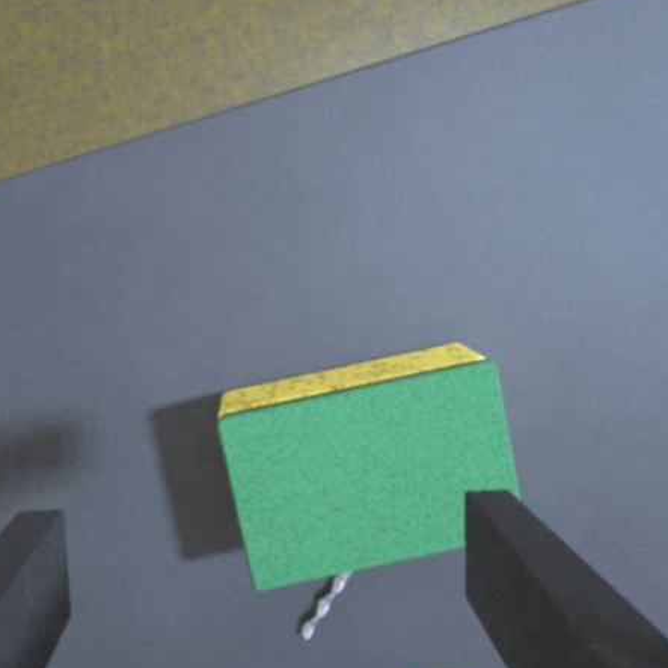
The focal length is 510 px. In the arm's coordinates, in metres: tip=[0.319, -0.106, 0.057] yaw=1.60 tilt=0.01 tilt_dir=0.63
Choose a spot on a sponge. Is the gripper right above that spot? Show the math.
Sponge: pixel (362, 462)
Spot straight below the gripper: (258, 376)
Error right in the image ≈ 0.037 m
Error up in the image ≈ -0.025 m
Image right, in the arm's axes = (cos(yaw), sin(yaw)) = (cos(1.60), sin(1.60)) = (-0.029, 1.000)
Image up, in the arm's axes = (-sin(yaw), cos(yaw)) = (-1.000, -0.029)
Move = error right · image right + error up · image up = 0.037 · (-0.029, 1.000) + (-0.025) · (-1.000, -0.029) = (0.024, 0.038) m
Goal = tip + move = (0.319, -0.106) + (0.024, 0.038) = (0.343, -0.068) m
Length of the move = √(0.024² + 0.038²) = 0.045 m
Lined up (within 0.02 m)? 0.045 ≥ 0.02, so no
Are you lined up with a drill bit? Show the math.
Drill bit: pixel (324, 603)
Spot straight below the gripper: (258, 376)
Error right in the image ≈ 0.025 m
Error up in the image ≈ -0.105 m
Image right, in the arm's axes = (cos(yaw), sin(yaw)) = (cos(1.60), sin(1.60)) = (-0.029, 1.000)
Image up, in the arm's axes = (-sin(yaw), cos(yaw)) = (-1.000, -0.029)
Move = error right · image right + error up · image up = 0.025 · (-0.029, 1.000) + (-0.105) · (-1.000, -0.029) = (0.104, 0.028) m
Goal = tip + move = (0.319, -0.106) + (0.104, 0.028) = (0.423, -0.078) m
Length of the move = √(0.104² + 0.028²) = 0.108 m
Lined up (within 0.02 m)? 0.108 ≥ 0.02, so no
